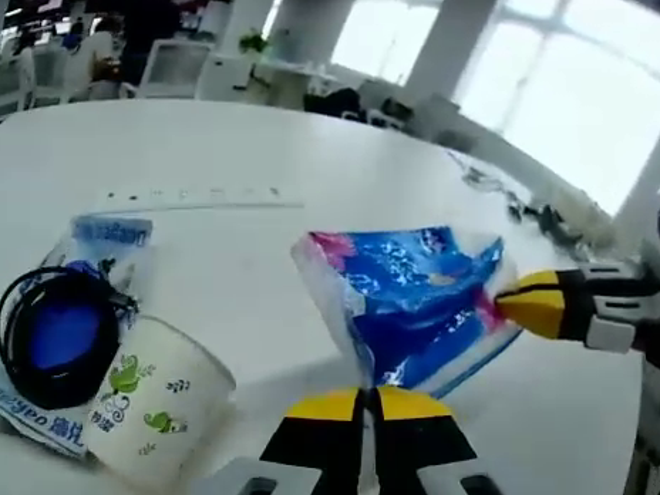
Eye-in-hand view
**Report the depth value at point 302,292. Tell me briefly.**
The camera sees point 302,292 at a depth of 28.0 centimeters.

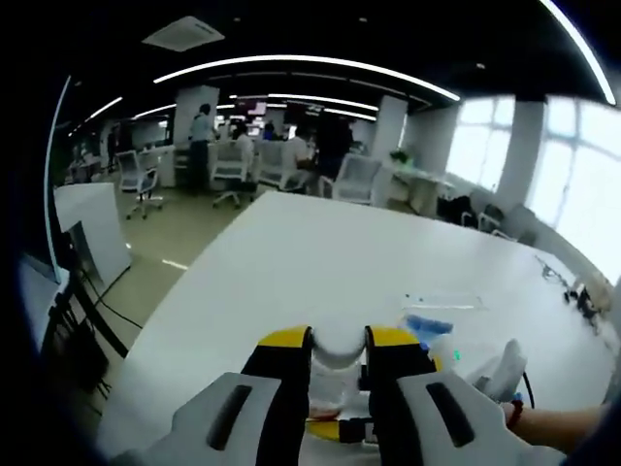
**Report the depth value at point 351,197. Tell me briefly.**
The camera sees point 351,197 at a depth of 212.7 centimeters.

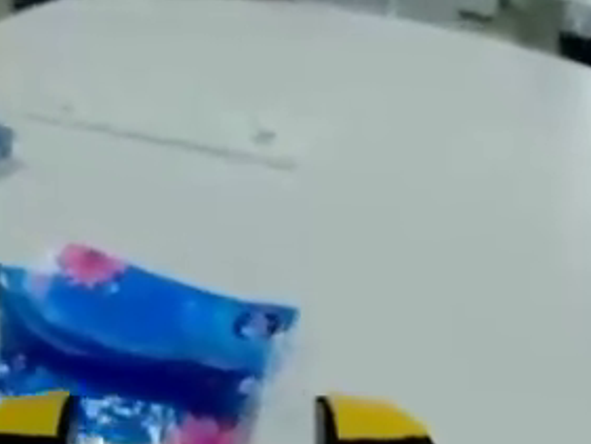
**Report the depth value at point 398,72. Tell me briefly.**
The camera sees point 398,72 at a depth of 51.0 centimeters.

